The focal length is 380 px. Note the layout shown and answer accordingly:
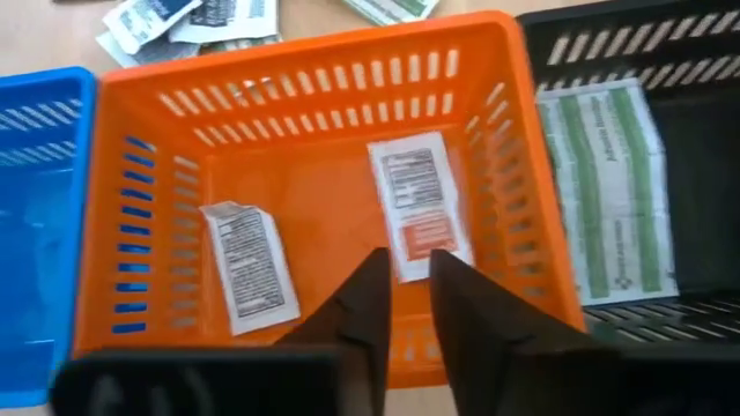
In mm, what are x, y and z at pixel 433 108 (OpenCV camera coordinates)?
(28, -44, 164)

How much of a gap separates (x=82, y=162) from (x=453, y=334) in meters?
0.131

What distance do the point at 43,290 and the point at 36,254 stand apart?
0.019 meters

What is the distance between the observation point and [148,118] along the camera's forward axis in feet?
0.490

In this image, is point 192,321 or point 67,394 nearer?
point 67,394

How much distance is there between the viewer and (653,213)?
14.3 cm

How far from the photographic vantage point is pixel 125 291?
0.433 feet

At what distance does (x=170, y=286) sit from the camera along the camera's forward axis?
0.498ft

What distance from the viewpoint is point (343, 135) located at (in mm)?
175

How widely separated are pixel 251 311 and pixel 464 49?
0.136 metres

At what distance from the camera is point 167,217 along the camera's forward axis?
0.156m

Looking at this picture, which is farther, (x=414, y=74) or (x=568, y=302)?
(x=414, y=74)

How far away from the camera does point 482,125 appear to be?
148 mm

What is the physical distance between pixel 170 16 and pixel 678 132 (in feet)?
0.816

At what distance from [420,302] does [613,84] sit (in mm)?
119

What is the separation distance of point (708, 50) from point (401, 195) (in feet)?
0.422

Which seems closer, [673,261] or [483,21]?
[483,21]

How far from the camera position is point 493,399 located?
0.207 feet

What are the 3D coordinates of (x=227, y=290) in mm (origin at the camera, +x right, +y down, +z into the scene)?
(-63, 37, 167)

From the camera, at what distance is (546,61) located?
14.0cm

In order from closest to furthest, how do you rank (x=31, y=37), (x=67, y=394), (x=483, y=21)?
1. (x=67, y=394)
2. (x=483, y=21)
3. (x=31, y=37)

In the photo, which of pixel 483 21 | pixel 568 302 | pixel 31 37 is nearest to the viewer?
pixel 568 302

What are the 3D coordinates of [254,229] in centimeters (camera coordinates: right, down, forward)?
(-5.2, 1.0, 17.1)
